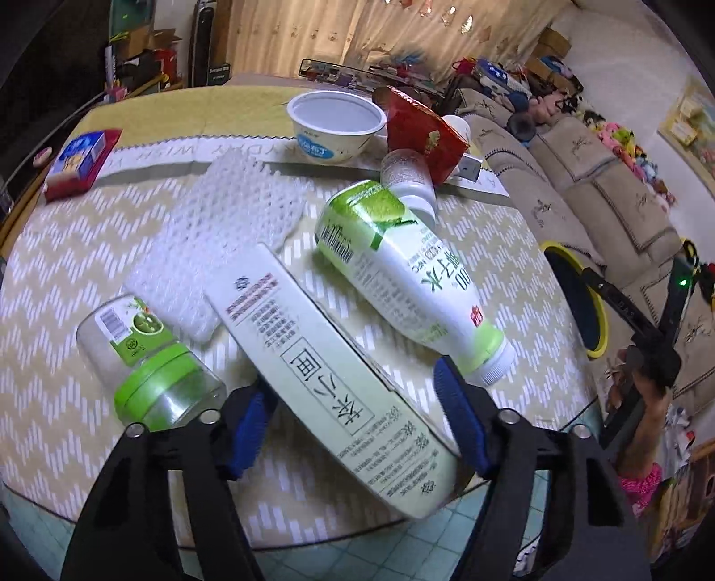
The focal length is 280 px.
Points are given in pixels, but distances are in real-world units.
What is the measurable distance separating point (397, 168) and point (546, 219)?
1.13 meters

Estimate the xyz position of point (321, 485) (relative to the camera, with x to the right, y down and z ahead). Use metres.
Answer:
(-0.019, 0.104, 0.123)

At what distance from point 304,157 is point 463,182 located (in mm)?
205

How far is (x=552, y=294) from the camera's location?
0.885 feet

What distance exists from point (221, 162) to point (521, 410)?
0.32 m

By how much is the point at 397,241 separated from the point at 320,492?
0.489 ft

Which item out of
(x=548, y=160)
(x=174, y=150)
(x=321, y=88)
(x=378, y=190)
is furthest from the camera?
(x=321, y=88)

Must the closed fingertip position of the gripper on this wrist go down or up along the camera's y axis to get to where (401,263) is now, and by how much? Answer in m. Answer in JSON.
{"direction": "up", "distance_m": 0.052}

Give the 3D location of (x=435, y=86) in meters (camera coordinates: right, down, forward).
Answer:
(0.749, -1.971, 1.959)

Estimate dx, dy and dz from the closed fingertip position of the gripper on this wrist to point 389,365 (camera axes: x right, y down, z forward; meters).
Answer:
(0.022, 0.010, 0.041)

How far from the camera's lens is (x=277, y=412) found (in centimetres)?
13.8

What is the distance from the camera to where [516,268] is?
26.8cm

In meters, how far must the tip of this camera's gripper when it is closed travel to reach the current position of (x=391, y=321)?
0.05

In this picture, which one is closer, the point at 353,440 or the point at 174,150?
the point at 353,440

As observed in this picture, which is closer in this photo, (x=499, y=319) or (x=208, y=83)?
(x=499, y=319)

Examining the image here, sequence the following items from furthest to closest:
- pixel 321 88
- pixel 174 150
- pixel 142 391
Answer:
pixel 321 88, pixel 174 150, pixel 142 391

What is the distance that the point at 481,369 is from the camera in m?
0.15

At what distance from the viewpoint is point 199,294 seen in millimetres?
139

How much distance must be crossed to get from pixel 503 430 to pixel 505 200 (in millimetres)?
362

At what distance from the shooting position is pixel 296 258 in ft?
0.62

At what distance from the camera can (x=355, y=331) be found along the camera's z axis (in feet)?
0.58

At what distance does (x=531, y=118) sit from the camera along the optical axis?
152.9 centimetres

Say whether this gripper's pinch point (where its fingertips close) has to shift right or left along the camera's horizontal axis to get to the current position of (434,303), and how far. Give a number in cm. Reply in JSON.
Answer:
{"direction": "right", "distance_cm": 4.4}

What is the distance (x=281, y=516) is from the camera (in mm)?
108

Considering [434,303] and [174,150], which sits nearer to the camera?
[434,303]

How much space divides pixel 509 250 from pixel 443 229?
96 mm

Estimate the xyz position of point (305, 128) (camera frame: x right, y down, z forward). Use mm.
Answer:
(-43, -144, 203)
